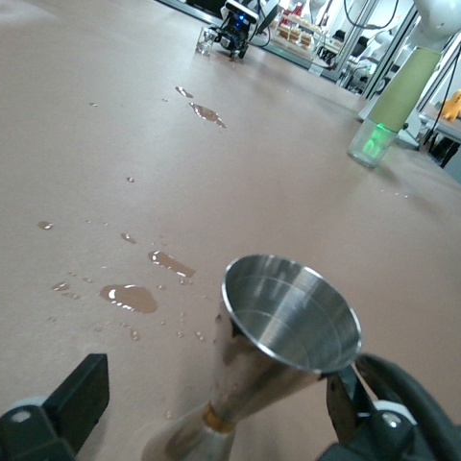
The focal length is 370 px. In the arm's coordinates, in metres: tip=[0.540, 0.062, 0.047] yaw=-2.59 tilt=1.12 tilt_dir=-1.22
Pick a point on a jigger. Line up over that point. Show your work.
Jigger: at (288, 331)
Going straight down, the gripper lands at: (217, 375)
Offset right in the picture ≈ 0.012 m
Offset up in the picture ≈ -0.009 m (as if seen from straight overhead; perspective puts the point's pixel above the landing spot)
Picture right, in the arm's axes = (cos(yaw), sin(yaw)) = (cos(-2.59), sin(-2.59)) = (-0.852, -0.524)
Picture up, in the arm's axes = (-sin(yaw), cos(yaw)) = (0.524, -0.852)
Move = offset right × picture right + offset up × picture up = 0.012 × (-0.852, -0.524) + (-0.009) × (0.524, -0.852) = (-0.015, 0.001) m
Target = tip + move = (0.540, 0.062) + (-0.015, 0.001) = (0.525, 0.063) m
Distance to move = √((-0.015)² + 0.001²) = 0.015 m
Lined up before the move (within 0.02 m)? 0.015 < 0.02, so yes
